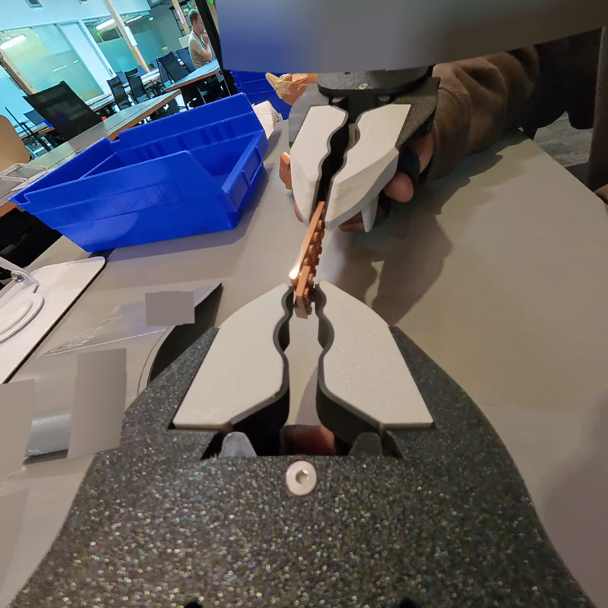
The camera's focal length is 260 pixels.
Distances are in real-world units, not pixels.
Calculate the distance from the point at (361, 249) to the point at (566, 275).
14.9 cm
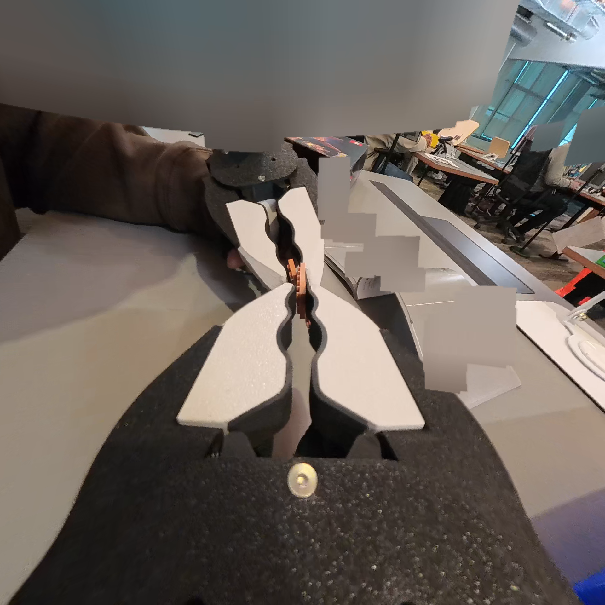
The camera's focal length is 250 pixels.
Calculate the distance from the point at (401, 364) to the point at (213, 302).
19.2 cm
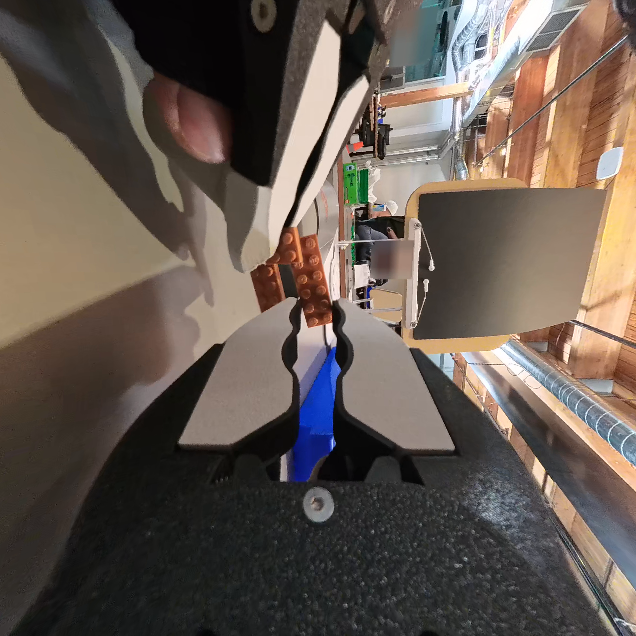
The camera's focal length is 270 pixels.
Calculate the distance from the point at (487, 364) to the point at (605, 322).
175.3 cm
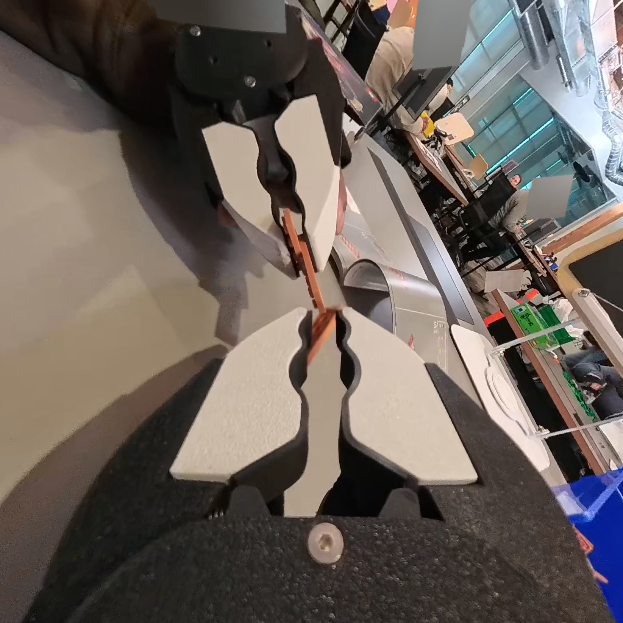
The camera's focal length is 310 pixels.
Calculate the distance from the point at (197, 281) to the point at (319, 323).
10.0 cm
